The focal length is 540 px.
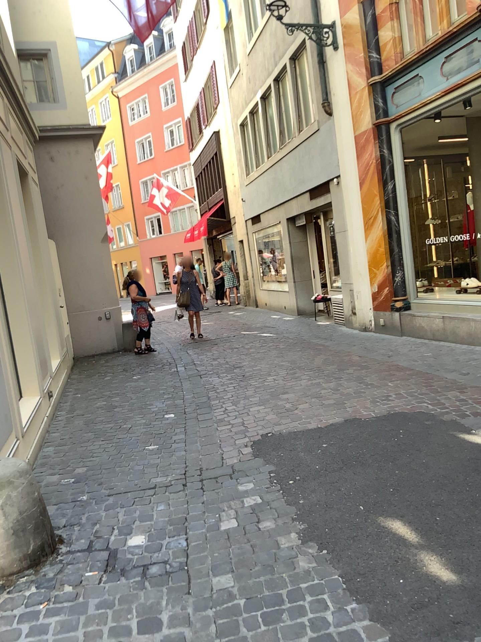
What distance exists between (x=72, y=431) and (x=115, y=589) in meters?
2.57

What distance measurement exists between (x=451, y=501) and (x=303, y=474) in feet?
2.90

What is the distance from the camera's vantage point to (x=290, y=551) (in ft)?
8.01

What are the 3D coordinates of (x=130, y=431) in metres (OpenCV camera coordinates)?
(-0.95, 0.96, 4.59)

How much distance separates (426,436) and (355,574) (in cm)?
158

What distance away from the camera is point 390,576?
7.04ft

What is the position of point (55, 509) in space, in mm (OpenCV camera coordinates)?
(-1093, 1113, 3156)

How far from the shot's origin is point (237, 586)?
2248 millimetres

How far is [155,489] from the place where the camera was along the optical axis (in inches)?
131

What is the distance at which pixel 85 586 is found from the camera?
2.36 meters

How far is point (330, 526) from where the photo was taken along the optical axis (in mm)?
2592

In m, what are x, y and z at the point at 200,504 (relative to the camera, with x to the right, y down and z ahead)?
(-0.23, 1.05, 3.06)

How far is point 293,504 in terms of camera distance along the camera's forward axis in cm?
289

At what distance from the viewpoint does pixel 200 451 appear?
3.93 m

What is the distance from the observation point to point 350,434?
3801 millimetres
